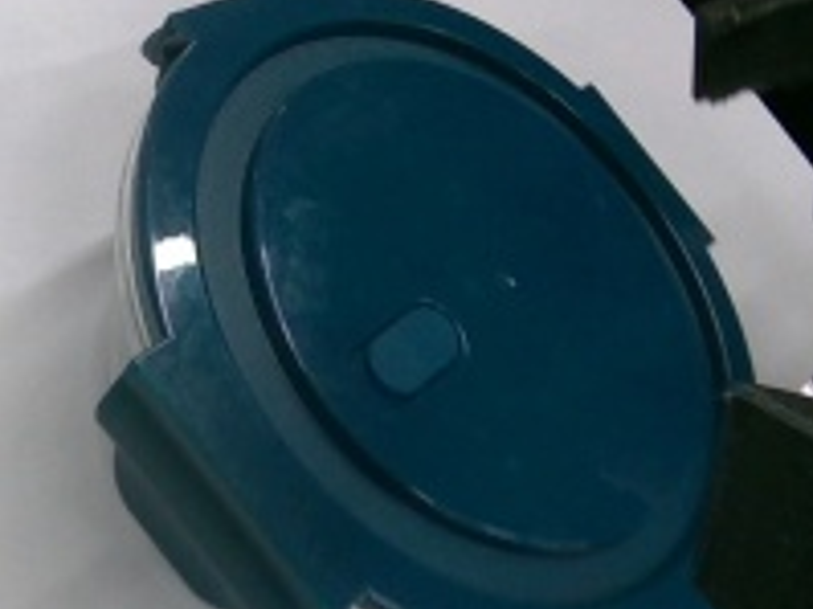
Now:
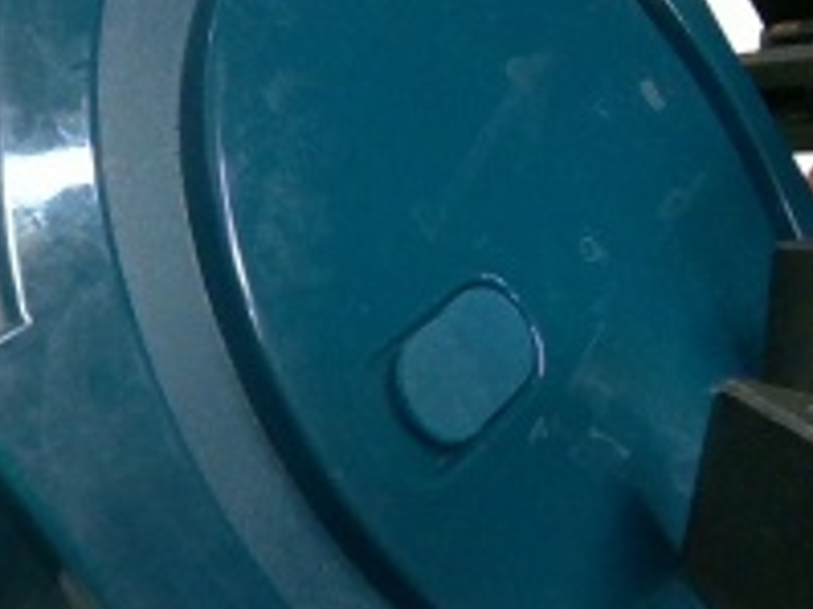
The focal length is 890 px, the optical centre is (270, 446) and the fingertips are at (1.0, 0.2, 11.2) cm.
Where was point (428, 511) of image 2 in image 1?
[390, 430]
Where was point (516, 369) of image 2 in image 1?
[447, 352]
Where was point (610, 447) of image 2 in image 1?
[521, 391]
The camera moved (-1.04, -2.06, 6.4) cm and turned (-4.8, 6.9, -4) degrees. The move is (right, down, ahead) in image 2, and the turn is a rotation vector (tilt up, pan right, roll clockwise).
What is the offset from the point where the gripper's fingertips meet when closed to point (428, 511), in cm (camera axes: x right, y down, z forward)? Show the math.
Same point in image 1: (390, 430)
Lens distortion: small
Without the rotation = (390, 430) rotated by (4.8, -6.9, 4) degrees = (286, 360)
Disparity in y = 360 - 511 = -151 px
Pixels from centre = 360 - 446 = -86 px
Depth = (focal length * move down - pixels from centre * move ahead) / disparity = (890 * (-2.06) - (-86) * 6.4) / (-151) = (-1833.4 - (-550.4)) / (-151) = -1283 / (-151) = 8.5 cm
Right of the camera = (x - centre x) * depth / focal length = (428 - 270) * 8.5 / 890 = 1.5 cm
Down from the camera = (y - centre y) * depth / focal length = (511 - 446) * 8.5 / 890 = 0.6 cm
Offset = (right, down, depth) - fingertips = (1.5, 0.6, 8.5) - (1.0, 0.2, 11.2) = (0.5, 0.4, -2.7) cm
Is that point where the fingertips would close? maybe
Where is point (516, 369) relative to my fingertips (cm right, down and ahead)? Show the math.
Same point in image 1: (447, 352)
Lens distortion: small
Without the rotation = (447, 352) rotated by (4.8, -6.9, 4) degrees = (348, 287)
Disparity in x = 348 - 516 = -168 px
Pixels from centre = 348 - 270 = 78 px
Depth = (focal length * move right - pixels from centre * move ahead) / disparity = (890 * (-1.04) - 78 * 6.4) / (-168) = (-925.6 - 499.2) / (-168) = -1424.8 / (-168) = 8.5 cm
Right of the camera = (x - centre x) * depth / focal length = (516 - 270) * 8.5 / 890 = 2.3 cm
Down from the camera = (y - centre y) * depth / focal length = (369 - 446) * 8.5 / 890 = -0.7 cm
Offset = (right, down, depth) - fingertips = (2.3, -0.7, 8.5) - (1.0, 0.2, 11.2) = (1.3, -0.9, -2.7) cm
Is that point where the fingertips would close? maybe
